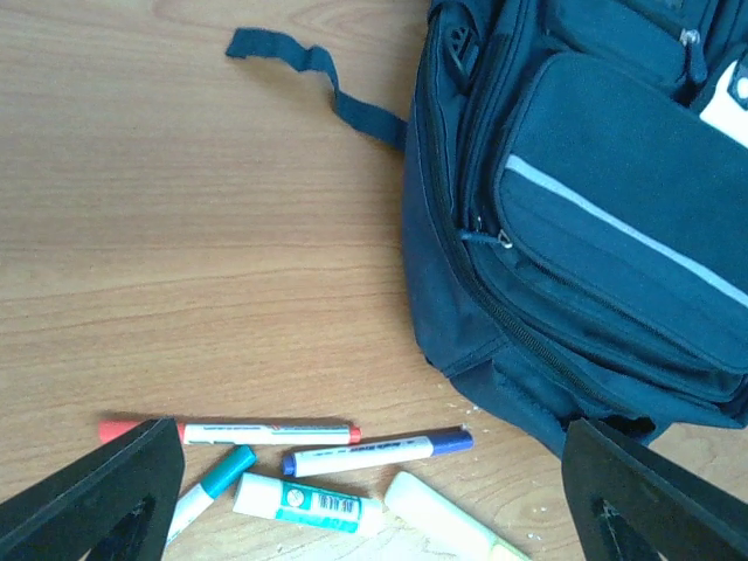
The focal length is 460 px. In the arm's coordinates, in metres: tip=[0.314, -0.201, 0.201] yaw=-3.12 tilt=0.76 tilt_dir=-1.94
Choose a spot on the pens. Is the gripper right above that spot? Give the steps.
Pens: pixel (379, 454)
Going straight down, the gripper lands at: (262, 418)
Offset right in the picture ≈ 0.069 m
Offset up in the picture ≈ -0.021 m
Picture right, in the arm's axes = (cos(yaw), sin(yaw)) = (cos(-3.12), sin(-3.12)) = (-1.000, -0.022)
Picture up, in the arm's axes = (-sin(yaw), cos(yaw)) = (0.022, -1.000)
Move = offset right * picture right + offset up * picture up = 0.069 * (-1.000, -0.022) + (-0.021) * (0.022, -1.000) = (-0.069, 0.019) m
Goal = tip + move = (0.314, -0.201) + (-0.069, 0.019) = (0.245, -0.182) m
Length of the move = sqrt((-0.069)^2 + 0.019^2) = 0.072 m
Lined up (within 0.02 m)? 0.072 >= 0.02, so no
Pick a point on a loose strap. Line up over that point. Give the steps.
Loose strap: pixel (292, 59)
Going straight down, the gripper lands at: (262, 418)
Offset right in the picture ≈ 0.005 m
Offset up in the picture ≈ 0.242 m
Picture right, in the arm's axes = (cos(yaw), sin(yaw)) = (cos(-3.12), sin(-3.12)) = (-1.000, -0.022)
Picture up, in the arm's axes = (-sin(yaw), cos(yaw)) = (0.022, -1.000)
Move = offset right * picture right + offset up * picture up = 0.005 * (-1.000, -0.022) + 0.242 * (0.022, -1.000) = (0.000, -0.242) m
Goal = tip + move = (0.314, -0.201) + (0.000, -0.242) = (0.314, -0.443) m
Length of the move = sqrt(0.000^2 + (-0.242)^2) = 0.242 m
Lined up before the move (within 0.02 m)? 0.242 >= 0.02, so no
